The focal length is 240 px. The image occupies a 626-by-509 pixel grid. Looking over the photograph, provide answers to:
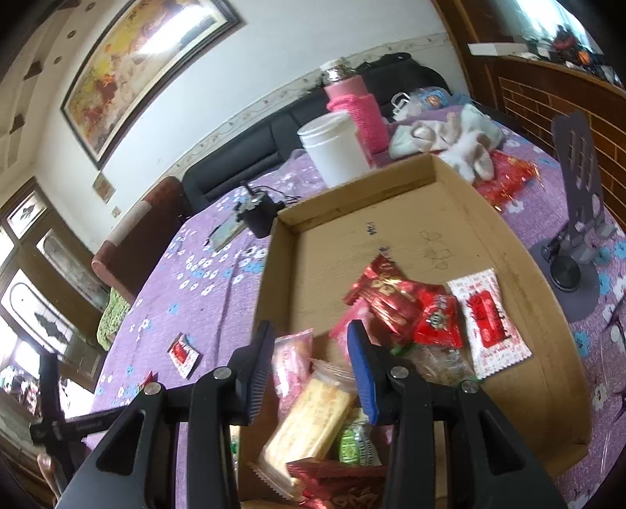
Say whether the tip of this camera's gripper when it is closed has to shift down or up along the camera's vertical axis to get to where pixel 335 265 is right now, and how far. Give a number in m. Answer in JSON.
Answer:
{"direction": "up", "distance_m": 0.035}

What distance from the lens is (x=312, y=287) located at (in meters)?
0.238

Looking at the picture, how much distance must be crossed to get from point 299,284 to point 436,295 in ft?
0.478

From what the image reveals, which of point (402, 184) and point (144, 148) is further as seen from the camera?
point (144, 148)

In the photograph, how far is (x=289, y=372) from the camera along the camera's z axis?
159 mm

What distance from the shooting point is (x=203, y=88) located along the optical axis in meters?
1.217

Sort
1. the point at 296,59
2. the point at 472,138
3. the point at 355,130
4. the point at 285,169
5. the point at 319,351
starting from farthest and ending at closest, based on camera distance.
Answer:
1. the point at 296,59
2. the point at 285,169
3. the point at 355,130
4. the point at 472,138
5. the point at 319,351

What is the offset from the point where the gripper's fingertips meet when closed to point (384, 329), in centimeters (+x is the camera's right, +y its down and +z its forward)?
(4.8, 0.8, 2.4)

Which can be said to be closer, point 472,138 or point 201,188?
point 472,138

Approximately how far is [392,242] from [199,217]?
23.97 inches

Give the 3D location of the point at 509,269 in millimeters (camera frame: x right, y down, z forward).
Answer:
(146, 5, 132)

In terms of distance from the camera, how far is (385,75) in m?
0.985

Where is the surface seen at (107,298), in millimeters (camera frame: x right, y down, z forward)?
(-2817, 486, 2407)

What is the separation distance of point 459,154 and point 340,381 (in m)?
0.271

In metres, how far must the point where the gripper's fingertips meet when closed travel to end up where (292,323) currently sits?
0.094

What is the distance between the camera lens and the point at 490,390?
0.328ft

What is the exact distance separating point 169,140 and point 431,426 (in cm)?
209.4

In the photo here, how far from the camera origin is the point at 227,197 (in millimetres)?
633

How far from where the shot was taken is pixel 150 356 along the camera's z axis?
1.022 feet

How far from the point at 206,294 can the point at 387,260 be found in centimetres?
26.9

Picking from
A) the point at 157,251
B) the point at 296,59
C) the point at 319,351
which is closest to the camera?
the point at 319,351

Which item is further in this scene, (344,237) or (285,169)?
(285,169)

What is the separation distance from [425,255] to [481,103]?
146.6cm

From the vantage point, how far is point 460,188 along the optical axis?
0.188m

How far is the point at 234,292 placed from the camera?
0.994 ft

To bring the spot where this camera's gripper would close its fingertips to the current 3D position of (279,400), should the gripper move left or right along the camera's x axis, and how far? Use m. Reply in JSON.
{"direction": "left", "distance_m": 0.023}

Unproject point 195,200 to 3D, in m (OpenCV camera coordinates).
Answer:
(-0.826, -0.451, 1.540)
